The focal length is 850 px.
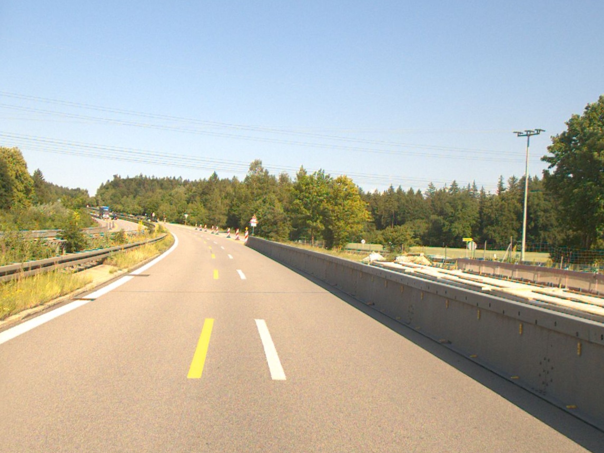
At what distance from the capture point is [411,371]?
9.51 metres

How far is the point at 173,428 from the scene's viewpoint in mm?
6565

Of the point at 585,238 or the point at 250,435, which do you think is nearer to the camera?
the point at 250,435

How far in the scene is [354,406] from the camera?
745cm

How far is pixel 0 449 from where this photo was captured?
5.78m

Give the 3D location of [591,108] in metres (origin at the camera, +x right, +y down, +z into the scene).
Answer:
(23.25, -9.04, 70.20)

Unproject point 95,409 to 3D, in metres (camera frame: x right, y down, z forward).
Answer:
(-1.77, 1.49, 7.17)

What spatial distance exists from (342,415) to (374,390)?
3.98ft

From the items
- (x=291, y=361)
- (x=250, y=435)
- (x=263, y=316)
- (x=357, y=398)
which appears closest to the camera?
(x=250, y=435)

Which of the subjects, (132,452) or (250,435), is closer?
(132,452)

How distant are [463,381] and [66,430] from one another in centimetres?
429

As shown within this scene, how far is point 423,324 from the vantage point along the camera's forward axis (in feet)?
44.4

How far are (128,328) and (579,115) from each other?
64336 mm

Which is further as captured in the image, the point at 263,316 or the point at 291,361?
the point at 263,316

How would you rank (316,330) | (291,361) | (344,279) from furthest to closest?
1. (344,279)
2. (316,330)
3. (291,361)

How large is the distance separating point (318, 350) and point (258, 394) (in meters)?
3.09

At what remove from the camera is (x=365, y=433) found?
6.52m

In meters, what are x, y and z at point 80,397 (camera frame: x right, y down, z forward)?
(-2.03, 1.50, 7.68)

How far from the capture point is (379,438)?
20.9 feet

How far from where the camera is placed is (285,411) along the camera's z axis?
7.22 m

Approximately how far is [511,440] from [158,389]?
3.44 meters

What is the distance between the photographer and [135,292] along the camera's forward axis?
20.5 meters

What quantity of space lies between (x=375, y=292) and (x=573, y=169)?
54.4 meters
